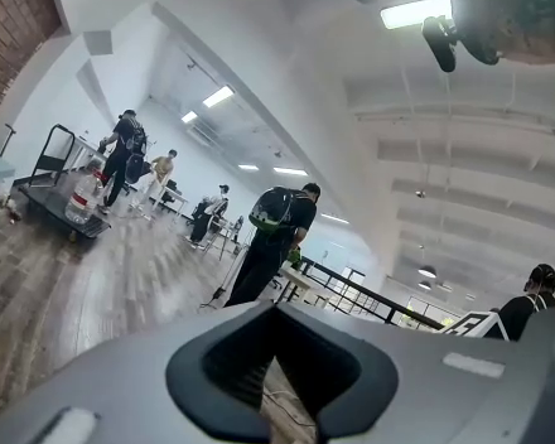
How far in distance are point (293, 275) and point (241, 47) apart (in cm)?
250.1

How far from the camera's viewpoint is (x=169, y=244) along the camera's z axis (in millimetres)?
3147

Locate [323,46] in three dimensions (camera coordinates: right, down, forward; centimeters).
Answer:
(62.4, -230.0, 189.7)

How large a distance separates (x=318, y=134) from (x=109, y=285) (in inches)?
112.47

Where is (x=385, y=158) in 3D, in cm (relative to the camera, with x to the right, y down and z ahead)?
(210.4, -121.7, 331.2)

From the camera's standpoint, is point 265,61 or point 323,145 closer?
point 265,61

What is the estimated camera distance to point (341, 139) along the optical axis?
2.748 meters

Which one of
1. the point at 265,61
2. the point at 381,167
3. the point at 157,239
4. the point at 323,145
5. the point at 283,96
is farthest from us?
the point at 381,167

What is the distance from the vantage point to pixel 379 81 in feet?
6.752

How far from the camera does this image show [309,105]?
220.3 cm

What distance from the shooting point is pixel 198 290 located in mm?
2176

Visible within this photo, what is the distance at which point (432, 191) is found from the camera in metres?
3.542

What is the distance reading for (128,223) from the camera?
8.620 feet

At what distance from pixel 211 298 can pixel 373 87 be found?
360.4 centimetres

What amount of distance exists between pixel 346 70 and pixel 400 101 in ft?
2.926

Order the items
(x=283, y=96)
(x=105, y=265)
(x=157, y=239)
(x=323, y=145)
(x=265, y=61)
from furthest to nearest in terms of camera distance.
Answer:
1. (x=157, y=239)
2. (x=323, y=145)
3. (x=283, y=96)
4. (x=265, y=61)
5. (x=105, y=265)

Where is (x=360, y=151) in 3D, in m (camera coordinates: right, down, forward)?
(1.494, -1.248, 3.150)

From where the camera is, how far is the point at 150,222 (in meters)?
3.554

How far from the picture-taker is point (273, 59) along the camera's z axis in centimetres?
170.5

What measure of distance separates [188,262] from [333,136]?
297.9 centimetres

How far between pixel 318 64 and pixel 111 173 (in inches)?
134.94

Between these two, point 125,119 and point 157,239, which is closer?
point 125,119
